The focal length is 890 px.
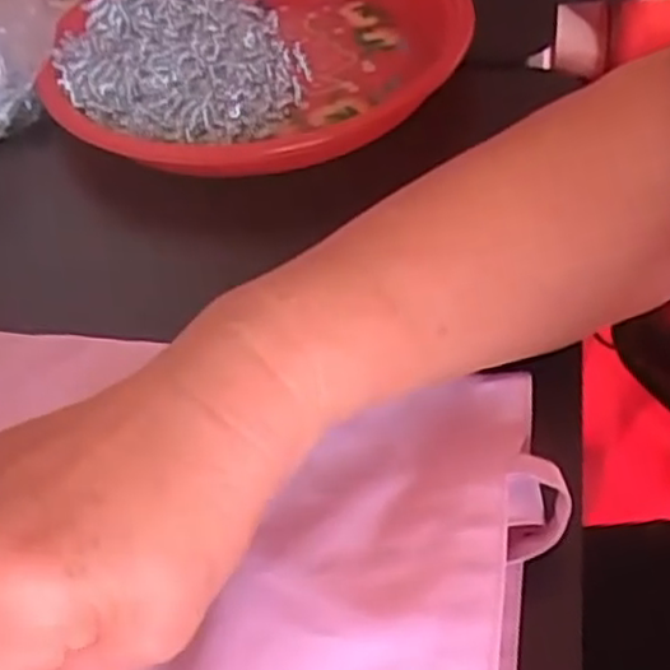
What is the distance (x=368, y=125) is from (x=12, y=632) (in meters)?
0.31

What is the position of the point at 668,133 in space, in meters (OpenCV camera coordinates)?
(0.119, -0.072, 0.315)

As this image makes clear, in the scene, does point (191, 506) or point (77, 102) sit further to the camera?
point (77, 102)

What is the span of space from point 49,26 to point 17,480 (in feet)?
1.21

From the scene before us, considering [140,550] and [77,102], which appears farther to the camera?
[77,102]

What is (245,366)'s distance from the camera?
0.805ft

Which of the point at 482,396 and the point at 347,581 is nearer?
the point at 347,581

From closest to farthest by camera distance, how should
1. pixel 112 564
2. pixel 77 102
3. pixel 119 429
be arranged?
pixel 112 564 < pixel 119 429 < pixel 77 102

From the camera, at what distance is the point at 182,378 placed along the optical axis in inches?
9.61

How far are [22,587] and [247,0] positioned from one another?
1.512 ft

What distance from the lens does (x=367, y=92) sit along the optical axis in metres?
0.48

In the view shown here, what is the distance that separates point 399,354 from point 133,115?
268 mm

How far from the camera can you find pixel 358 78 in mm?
499

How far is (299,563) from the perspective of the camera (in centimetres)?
27.3

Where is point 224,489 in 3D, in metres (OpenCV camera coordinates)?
(-0.028, 0.040, 0.231)

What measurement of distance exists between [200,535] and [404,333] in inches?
3.40

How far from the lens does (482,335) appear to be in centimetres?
28.9

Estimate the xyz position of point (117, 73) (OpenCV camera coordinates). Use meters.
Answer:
(-0.119, -0.144, 0.491)

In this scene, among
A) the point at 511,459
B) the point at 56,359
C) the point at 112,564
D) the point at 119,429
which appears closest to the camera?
the point at 112,564

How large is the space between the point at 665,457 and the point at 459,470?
411 mm

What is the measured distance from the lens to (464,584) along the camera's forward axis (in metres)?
0.26

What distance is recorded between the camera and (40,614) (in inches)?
7.93

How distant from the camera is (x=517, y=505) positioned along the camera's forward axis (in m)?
0.28
